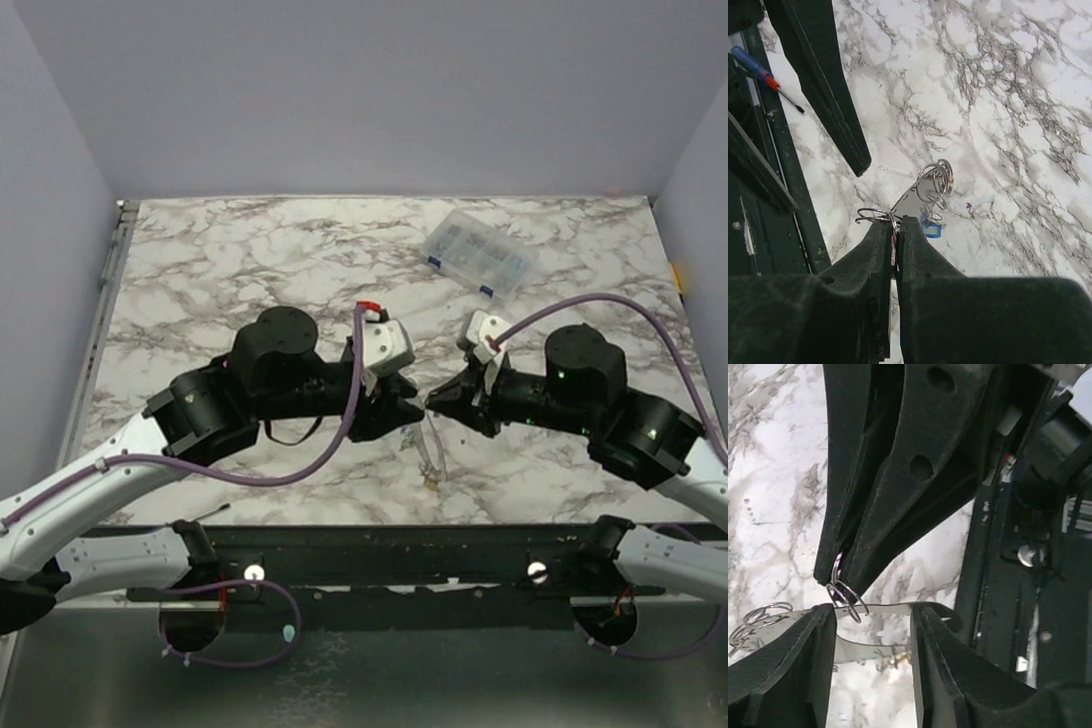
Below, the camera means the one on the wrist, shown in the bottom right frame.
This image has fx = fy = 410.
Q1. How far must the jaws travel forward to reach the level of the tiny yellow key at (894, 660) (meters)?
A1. 0.123 meters

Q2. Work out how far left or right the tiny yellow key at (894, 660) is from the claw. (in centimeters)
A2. right 1.0 centimeters

